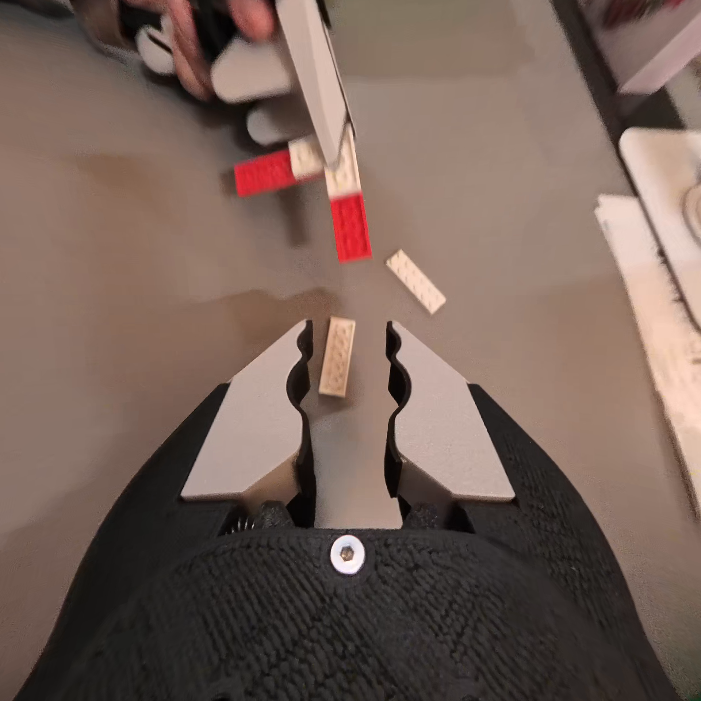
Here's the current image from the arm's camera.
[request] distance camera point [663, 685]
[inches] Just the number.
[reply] 1.6
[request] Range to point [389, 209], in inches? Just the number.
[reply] 8.7
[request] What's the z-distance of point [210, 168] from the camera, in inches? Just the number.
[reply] 7.7
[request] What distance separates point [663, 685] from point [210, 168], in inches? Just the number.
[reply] 10.4
